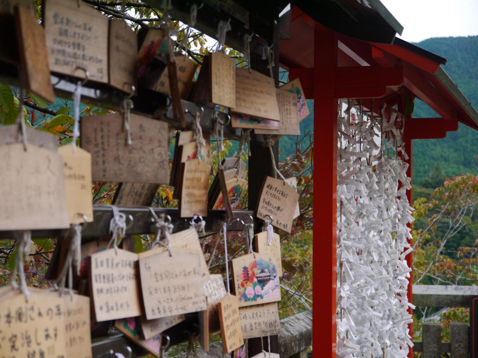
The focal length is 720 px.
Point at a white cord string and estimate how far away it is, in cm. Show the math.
Position in the image: (76, 113)
Edge pixels: (73, 151), (78, 80)
Size in the image = sqrt((78 - 73)**2 + (151 - 80)**2) = 71 px
Real size ~ 7.3 cm
Distance from the camera = focal length * real size / size in the image = 720 * 7.3 / 71 = 74.0 cm
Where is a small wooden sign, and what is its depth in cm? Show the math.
Position in the image: (33, 53)
Edge pixels: (22, 5), (43, 98)
Size in the image = sqrt((43 - 22)**2 + (98 - 5)**2) = 95 px
Real size ~ 9.1 cm
Distance from the camera = focal length * real size / size in the image = 720 * 9.1 / 95 = 69.0 cm
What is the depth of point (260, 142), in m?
1.09
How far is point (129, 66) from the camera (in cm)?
80.7
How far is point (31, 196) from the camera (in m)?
0.68
